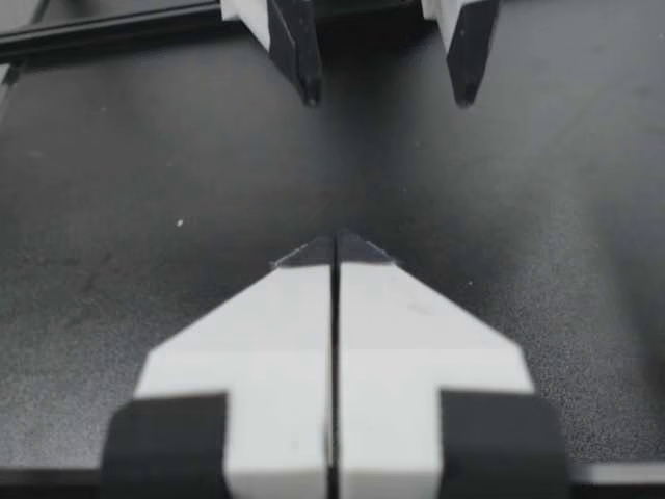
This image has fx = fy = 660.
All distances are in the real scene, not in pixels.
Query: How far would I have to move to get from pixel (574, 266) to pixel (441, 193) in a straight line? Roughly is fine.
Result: Straight line: 97 millimetres.
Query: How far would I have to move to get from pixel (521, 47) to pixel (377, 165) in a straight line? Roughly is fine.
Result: Straight line: 167 millimetres.
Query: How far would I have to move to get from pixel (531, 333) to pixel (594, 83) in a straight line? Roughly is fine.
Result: Straight line: 222 millimetres.
